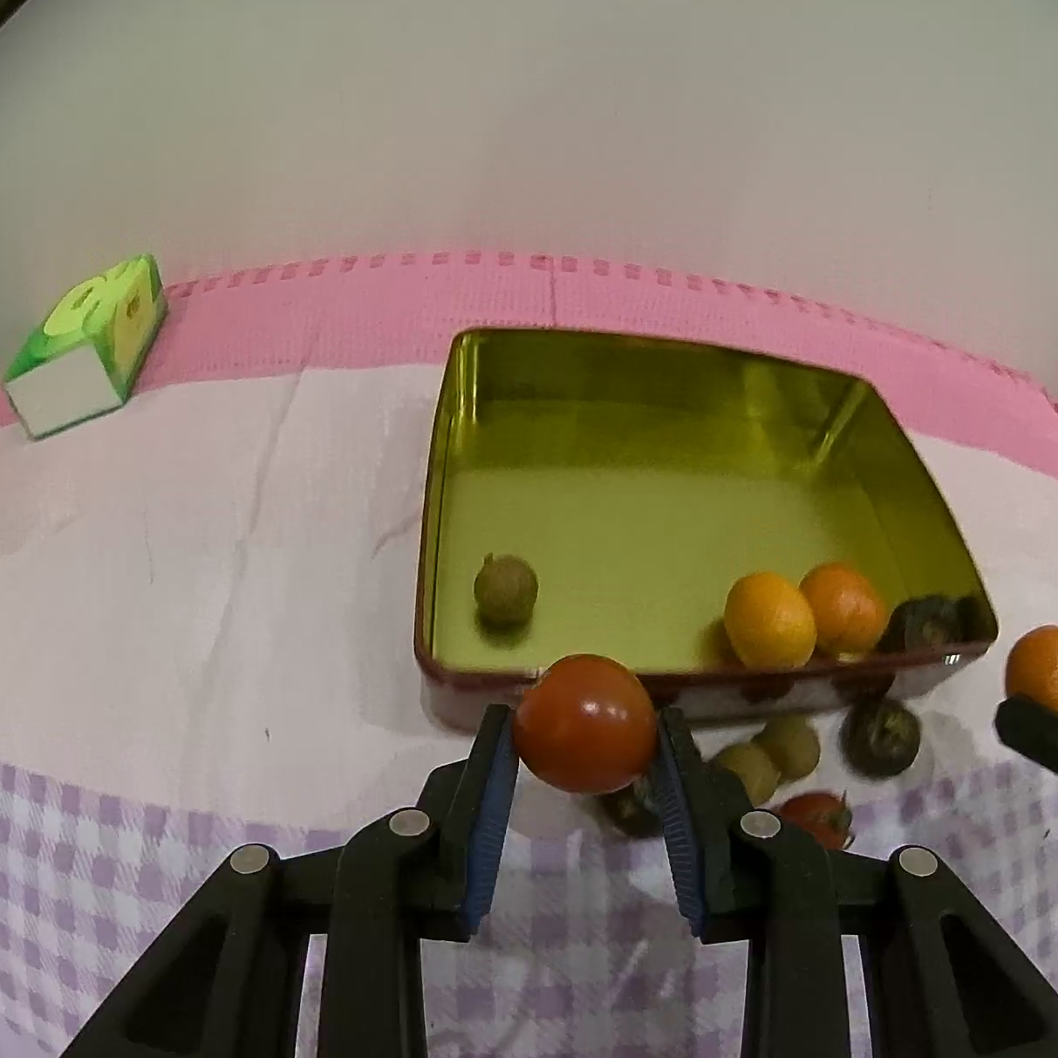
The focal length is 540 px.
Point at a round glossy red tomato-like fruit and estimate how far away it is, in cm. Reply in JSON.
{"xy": [586, 725], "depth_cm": 10.5}
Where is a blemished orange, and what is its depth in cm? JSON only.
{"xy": [770, 623], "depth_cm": 19.2}
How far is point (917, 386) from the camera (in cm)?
37.7
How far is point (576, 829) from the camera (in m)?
0.173
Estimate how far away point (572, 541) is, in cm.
23.7
